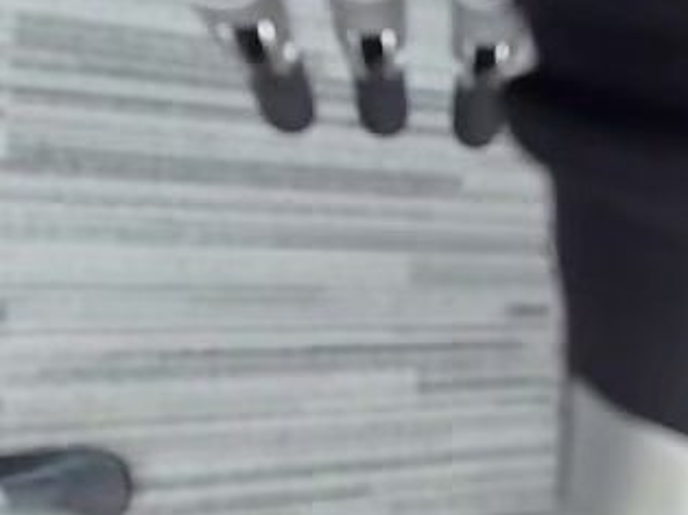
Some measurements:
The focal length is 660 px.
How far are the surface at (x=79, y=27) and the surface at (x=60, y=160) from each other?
Straight line: 11.1 centimeters.
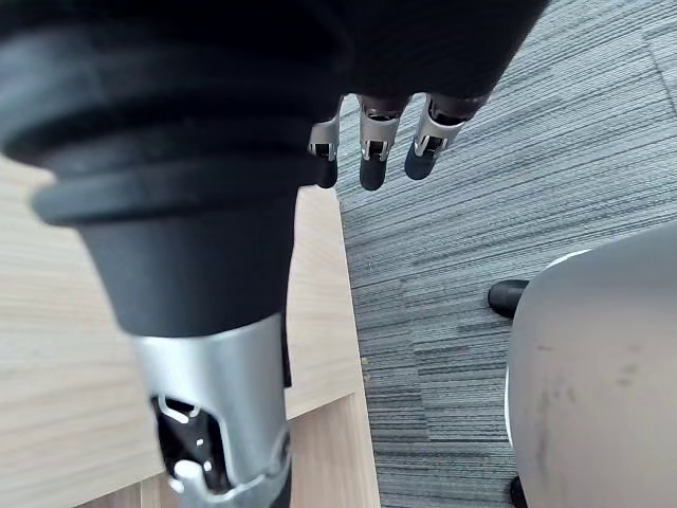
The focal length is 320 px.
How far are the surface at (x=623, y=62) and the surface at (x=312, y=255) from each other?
Straight line: 62.3 centimeters.
